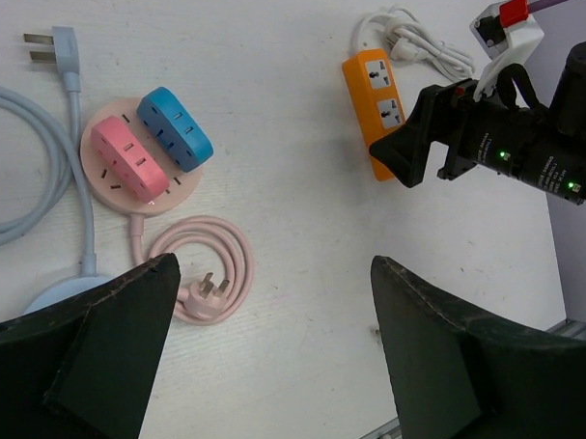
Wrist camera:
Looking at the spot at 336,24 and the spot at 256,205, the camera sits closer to the spot at 256,205.
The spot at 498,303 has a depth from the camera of 0.603 m.
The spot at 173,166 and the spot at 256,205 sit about 0.102 m from each other.
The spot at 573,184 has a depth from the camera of 0.302 m.
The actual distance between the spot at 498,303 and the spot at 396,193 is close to 0.271 m.
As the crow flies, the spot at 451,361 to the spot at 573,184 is 0.302 m.
